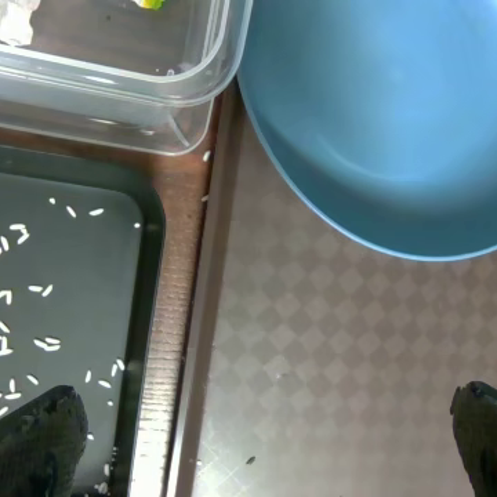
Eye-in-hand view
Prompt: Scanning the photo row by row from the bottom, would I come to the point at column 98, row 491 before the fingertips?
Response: Yes.

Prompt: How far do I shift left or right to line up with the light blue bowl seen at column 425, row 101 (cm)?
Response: 9.4 cm right.

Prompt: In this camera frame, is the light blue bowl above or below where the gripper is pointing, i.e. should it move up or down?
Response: Up.

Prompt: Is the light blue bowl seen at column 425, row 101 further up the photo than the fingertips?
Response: Yes.

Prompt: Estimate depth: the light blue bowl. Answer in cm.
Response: 26.2 cm.

